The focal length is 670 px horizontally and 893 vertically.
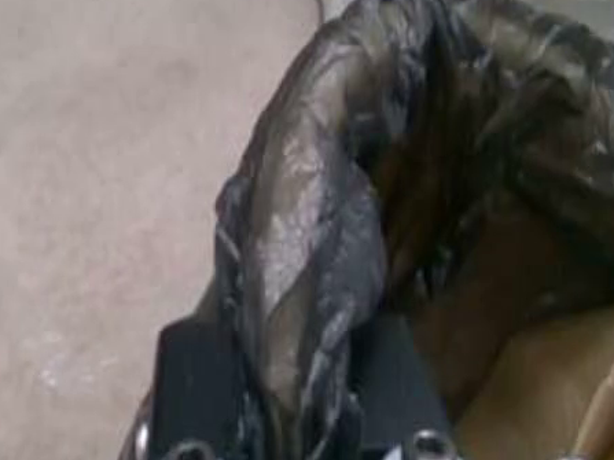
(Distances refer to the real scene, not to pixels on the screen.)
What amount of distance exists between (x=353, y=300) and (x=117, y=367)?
2.210ft

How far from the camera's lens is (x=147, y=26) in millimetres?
1267

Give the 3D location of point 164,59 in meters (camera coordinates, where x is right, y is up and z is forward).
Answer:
(-0.256, 0.226, 1.194)

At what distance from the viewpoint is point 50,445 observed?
681 mm

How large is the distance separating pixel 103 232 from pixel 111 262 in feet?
0.17

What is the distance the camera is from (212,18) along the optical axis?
4.237ft

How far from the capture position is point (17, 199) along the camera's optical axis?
3.079 ft

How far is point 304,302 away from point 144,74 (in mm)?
1095

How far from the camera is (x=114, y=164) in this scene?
3.269 ft

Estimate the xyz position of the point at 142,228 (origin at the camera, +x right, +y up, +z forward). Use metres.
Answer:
(-0.227, 0.001, 0.906)

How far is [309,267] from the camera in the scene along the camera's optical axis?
128mm

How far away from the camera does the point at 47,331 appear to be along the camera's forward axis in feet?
2.57

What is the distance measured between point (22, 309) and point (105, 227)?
148mm

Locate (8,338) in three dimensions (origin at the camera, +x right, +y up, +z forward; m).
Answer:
(-0.360, -0.098, 0.771)

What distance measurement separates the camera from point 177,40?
1237mm

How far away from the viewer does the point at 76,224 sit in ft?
2.97
